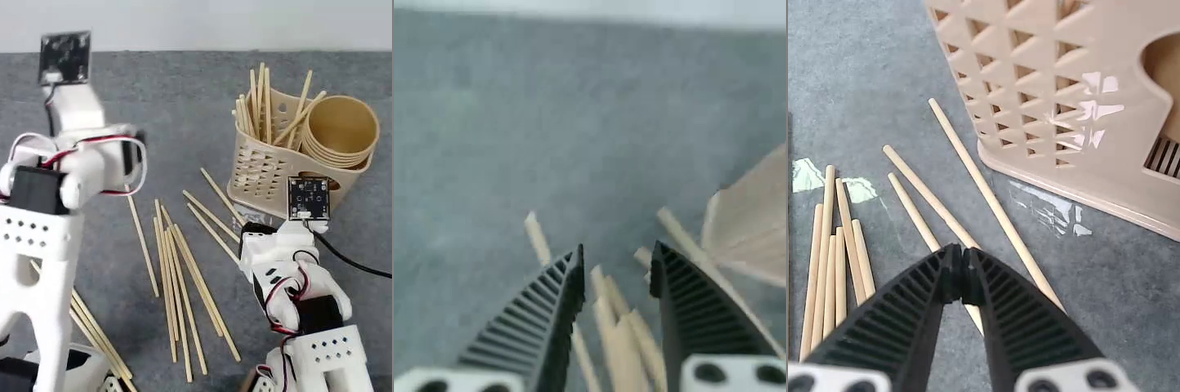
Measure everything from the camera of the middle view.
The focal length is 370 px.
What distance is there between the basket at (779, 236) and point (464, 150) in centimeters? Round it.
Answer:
26
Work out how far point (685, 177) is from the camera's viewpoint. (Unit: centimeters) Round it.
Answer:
35
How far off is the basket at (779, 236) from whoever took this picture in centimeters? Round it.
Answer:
24
